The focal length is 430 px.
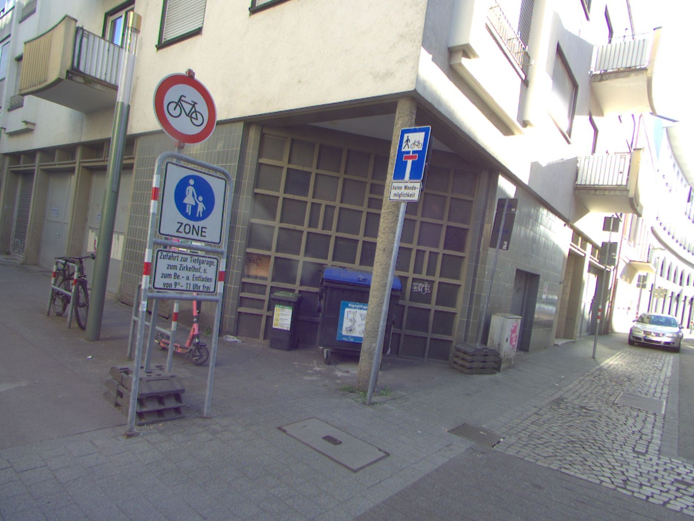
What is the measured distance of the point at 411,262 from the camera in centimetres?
778

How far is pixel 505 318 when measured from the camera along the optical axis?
7890 mm

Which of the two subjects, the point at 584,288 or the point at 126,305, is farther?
the point at 584,288

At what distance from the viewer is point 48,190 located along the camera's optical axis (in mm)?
14543

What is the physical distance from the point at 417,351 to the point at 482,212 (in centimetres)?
274

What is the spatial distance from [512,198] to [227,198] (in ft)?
20.8

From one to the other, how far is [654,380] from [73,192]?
50.6 feet

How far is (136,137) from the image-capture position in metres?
9.84

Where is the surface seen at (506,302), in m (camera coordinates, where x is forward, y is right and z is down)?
(8.93, 3.36, 0.85)

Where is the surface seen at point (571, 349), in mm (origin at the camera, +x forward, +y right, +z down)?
(12806, 6808, 2585)

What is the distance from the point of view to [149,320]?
26.9 ft

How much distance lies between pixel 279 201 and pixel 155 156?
354 centimetres

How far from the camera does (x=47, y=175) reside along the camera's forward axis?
1449 centimetres

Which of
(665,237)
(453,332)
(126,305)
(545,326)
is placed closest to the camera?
(453,332)

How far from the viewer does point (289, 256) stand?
24.6ft

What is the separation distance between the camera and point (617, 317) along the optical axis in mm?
23242

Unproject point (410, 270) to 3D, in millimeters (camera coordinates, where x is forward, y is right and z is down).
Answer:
(7799, 1159, 182)

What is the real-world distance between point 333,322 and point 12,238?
54.1 ft

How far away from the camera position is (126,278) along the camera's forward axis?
9585 millimetres

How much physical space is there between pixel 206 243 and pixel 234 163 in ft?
13.5

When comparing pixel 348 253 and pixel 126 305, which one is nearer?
pixel 348 253

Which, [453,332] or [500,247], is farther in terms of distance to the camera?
[453,332]

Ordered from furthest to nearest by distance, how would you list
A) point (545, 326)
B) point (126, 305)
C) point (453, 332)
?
point (545, 326), point (126, 305), point (453, 332)
